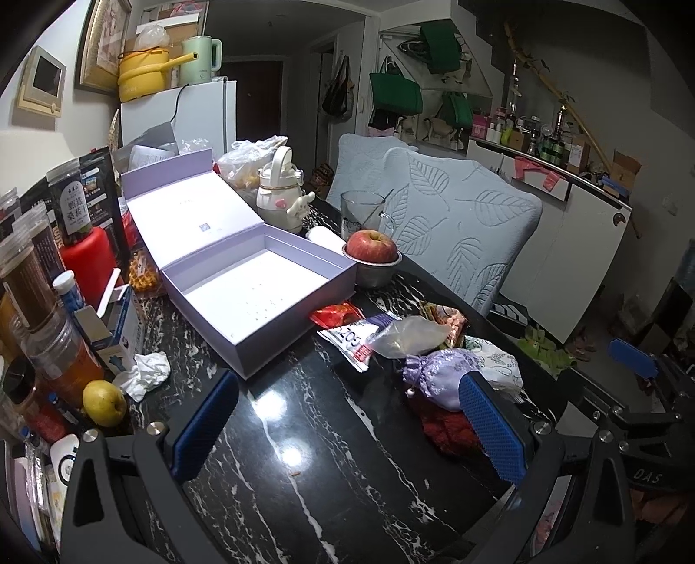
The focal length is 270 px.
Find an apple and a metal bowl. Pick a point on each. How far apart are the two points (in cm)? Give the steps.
Apple: pixel (368, 245), depth ≈ 38.9 cm
Metal bowl: pixel (372, 275), depth ≈ 40.2 cm
Offset across the image ≈ 4.4 cm
Depth offset = 40.2 − 38.9 = 1.3 cm
Straight-line distance = √(offset across the image² + depth offset²) = √(4.4² + 1.3²) = 4.6 cm
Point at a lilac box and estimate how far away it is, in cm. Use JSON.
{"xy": [247, 283], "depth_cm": 42.0}
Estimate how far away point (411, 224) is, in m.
0.64
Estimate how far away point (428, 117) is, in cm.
201.8
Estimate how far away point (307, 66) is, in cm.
244.5
